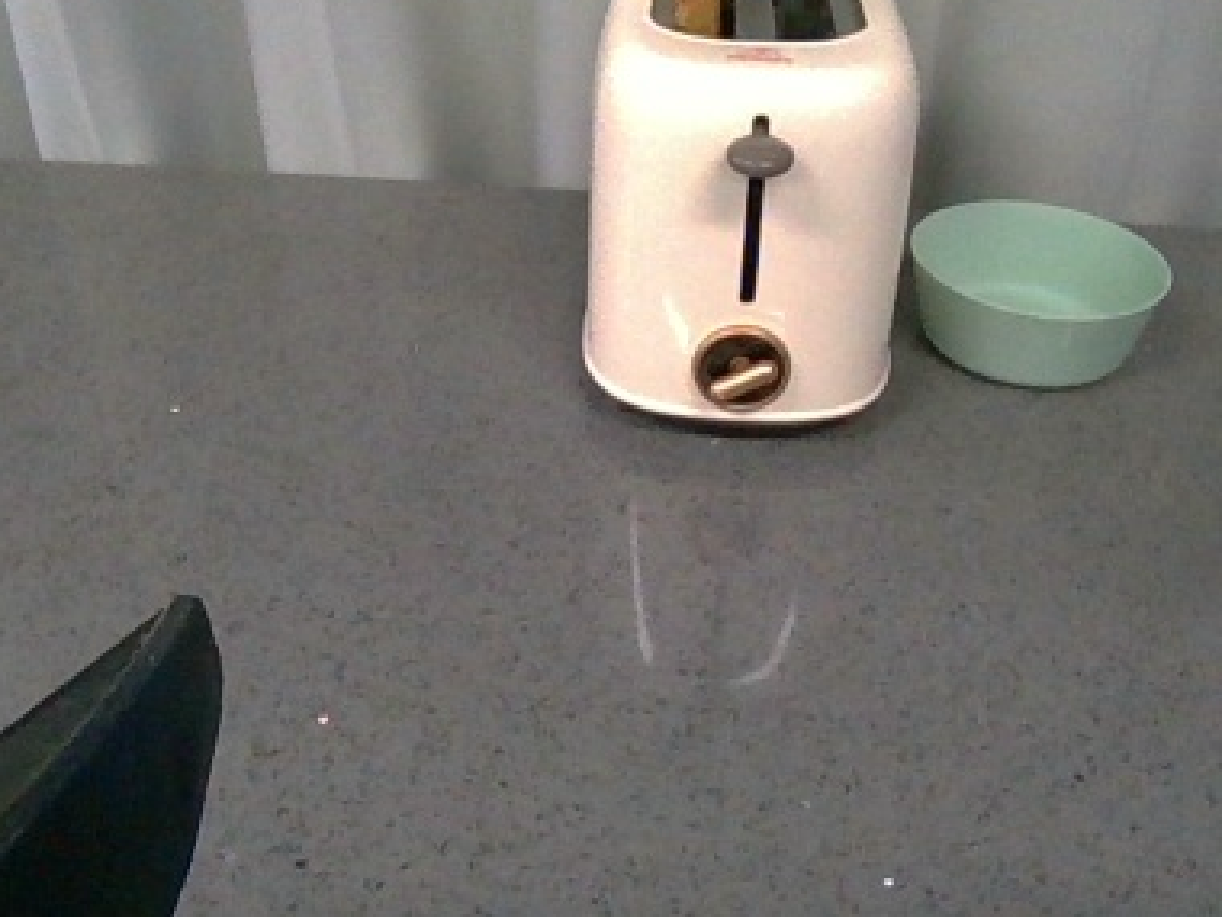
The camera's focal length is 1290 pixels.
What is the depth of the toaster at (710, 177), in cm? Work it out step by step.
Physical size ≈ 12.3 cm
Opposite edges: (593, 170), (908, 190)
Apparent size = √((908 - 593)² + (190 - 170)²) = 316 px
Depth = focal length × physical size / apparent size = 1290 × 12.3 / 316 = 50.2 cm
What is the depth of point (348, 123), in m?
0.764
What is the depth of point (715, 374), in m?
0.523
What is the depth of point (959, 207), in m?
0.651
